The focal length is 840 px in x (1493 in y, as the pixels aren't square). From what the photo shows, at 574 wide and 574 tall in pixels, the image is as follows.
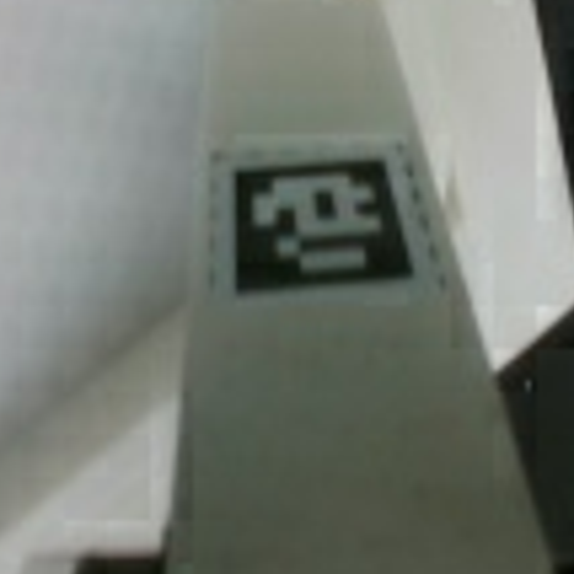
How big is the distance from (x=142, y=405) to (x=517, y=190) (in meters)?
0.08

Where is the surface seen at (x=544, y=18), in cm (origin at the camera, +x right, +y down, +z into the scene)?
(5.9, -3.4, 19.1)

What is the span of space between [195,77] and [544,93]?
2.89 inches

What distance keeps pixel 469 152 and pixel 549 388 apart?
0.06 meters

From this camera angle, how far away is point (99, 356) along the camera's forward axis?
0.642 feet

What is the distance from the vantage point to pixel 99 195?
18.8 centimetres

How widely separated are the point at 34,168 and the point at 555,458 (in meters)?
0.13

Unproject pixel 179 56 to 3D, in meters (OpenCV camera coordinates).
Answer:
(-0.023, -0.028, 0.183)

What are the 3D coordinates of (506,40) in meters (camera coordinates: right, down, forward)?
(0.043, -0.027, 0.163)

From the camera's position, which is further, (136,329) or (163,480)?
(136,329)

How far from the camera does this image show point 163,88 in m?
0.18

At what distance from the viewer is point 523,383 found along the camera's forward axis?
0.689 feet

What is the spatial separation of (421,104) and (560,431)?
0.08 m

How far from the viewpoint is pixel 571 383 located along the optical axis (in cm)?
21.1

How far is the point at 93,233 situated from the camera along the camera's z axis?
19.0 cm

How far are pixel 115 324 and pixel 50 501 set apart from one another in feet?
0.10

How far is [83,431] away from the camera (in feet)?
0.60

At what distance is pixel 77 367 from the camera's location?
0.20 metres

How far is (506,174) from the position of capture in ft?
0.55
